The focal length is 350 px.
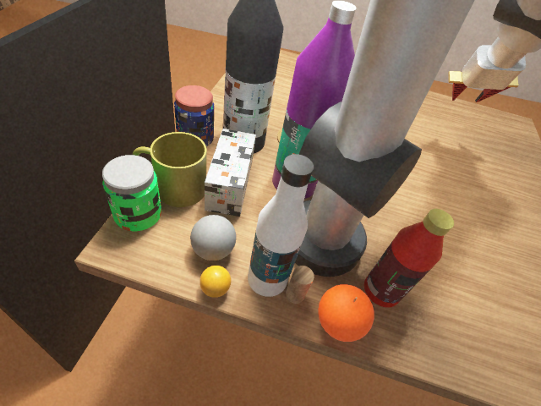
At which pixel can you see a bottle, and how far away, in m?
[317, 84], 0.459 m

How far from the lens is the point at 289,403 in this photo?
117.5 centimetres

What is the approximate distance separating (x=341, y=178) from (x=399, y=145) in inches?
2.82

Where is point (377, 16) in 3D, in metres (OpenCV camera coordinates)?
(0.087, -0.151, 0.280)

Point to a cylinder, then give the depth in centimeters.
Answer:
(299, 284), 45.4 centimeters

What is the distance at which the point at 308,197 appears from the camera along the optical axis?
0.634 m

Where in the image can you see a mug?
[178,179]

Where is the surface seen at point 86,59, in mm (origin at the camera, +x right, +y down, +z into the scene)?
(-414, -323, 778)

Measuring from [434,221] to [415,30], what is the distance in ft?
0.701

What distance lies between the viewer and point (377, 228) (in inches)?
23.98

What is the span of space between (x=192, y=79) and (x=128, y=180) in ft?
6.976

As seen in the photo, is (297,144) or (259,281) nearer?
(259,281)

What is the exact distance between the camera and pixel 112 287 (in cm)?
125.2

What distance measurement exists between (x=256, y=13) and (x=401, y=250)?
388mm

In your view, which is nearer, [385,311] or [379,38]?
[379,38]

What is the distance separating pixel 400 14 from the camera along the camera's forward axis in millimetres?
265

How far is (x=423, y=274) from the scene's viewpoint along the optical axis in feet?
1.445

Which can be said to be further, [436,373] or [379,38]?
[436,373]

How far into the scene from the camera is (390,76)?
301 mm

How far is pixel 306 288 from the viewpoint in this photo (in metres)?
0.464

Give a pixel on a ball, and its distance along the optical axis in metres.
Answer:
[213,238], 0.476 metres
